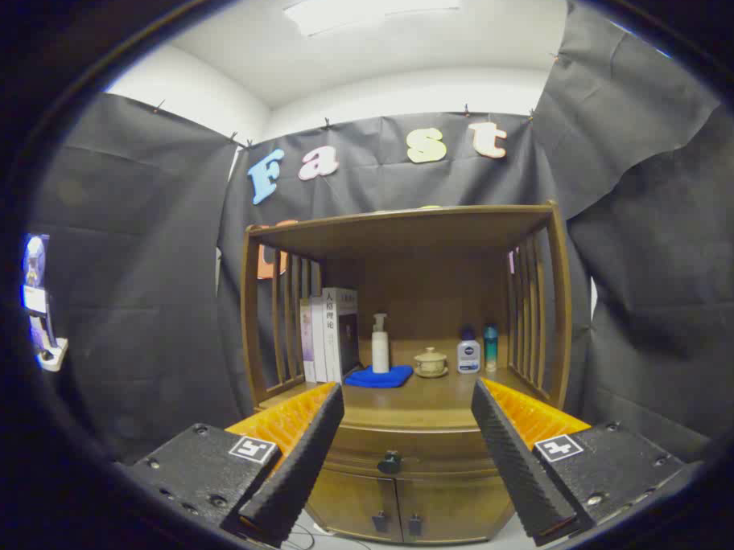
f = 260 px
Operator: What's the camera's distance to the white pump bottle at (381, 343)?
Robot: Maybe 731 mm.
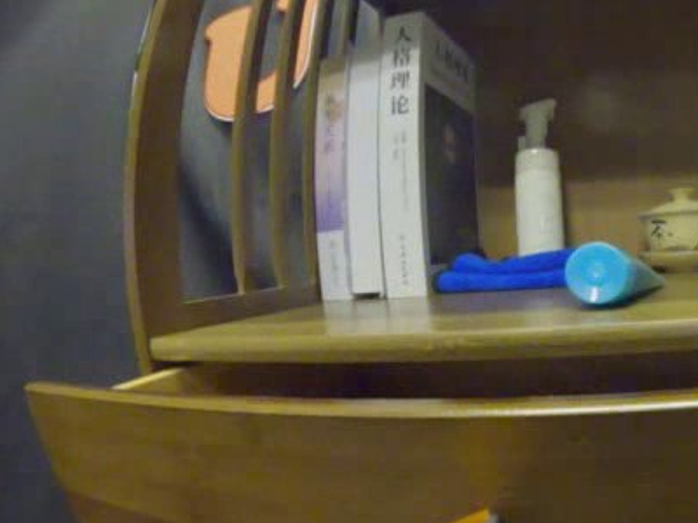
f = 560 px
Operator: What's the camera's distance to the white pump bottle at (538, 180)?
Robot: Maybe 525 mm.
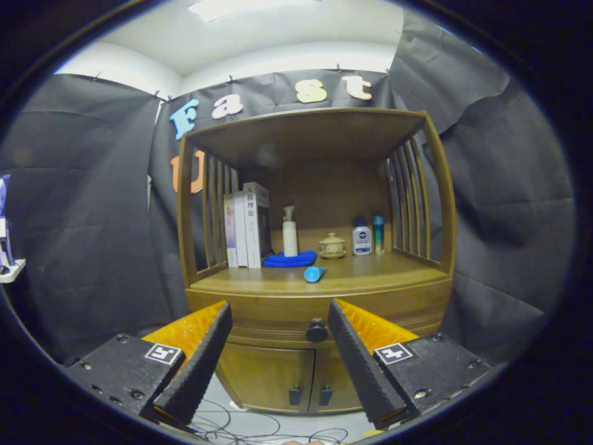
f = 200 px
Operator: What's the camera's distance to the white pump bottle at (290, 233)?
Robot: Maybe 681 mm.
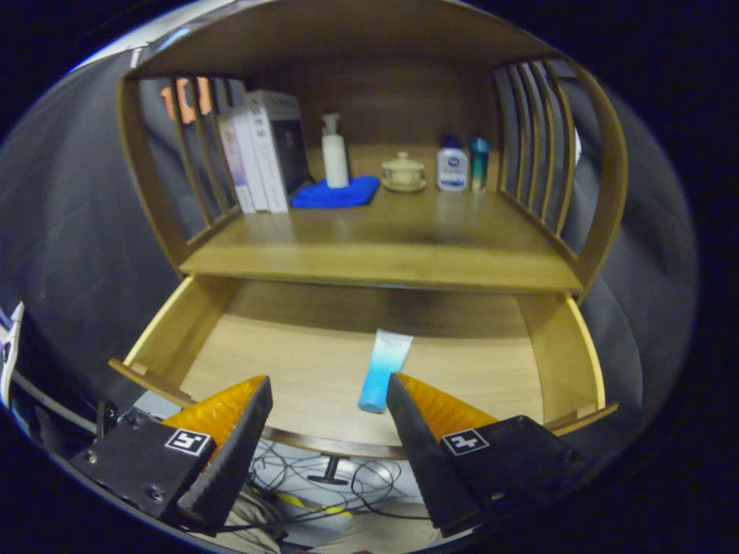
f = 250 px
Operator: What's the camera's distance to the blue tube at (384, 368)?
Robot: Maybe 260 mm.
